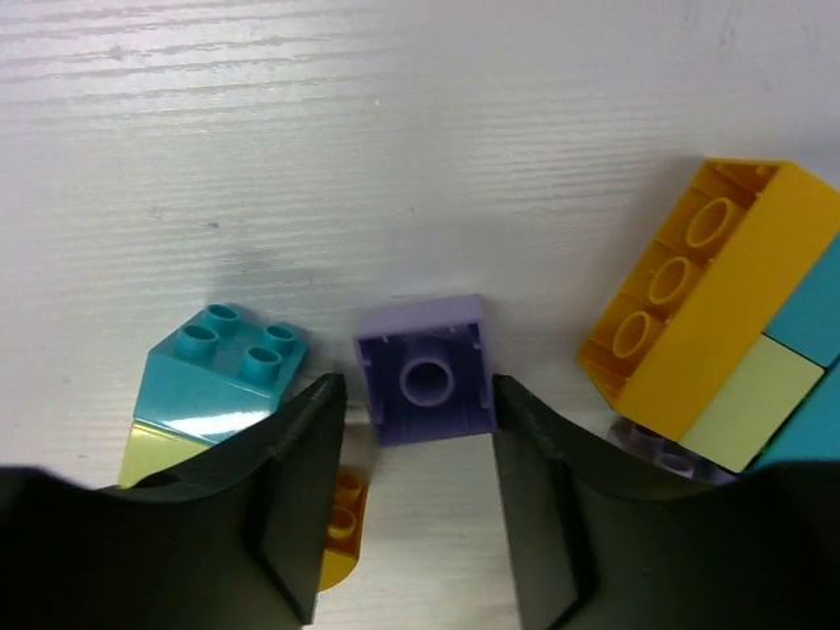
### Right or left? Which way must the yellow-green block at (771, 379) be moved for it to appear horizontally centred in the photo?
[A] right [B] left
B

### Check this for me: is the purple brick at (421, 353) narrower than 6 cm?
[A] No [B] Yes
B

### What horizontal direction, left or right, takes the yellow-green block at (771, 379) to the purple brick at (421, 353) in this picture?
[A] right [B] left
B

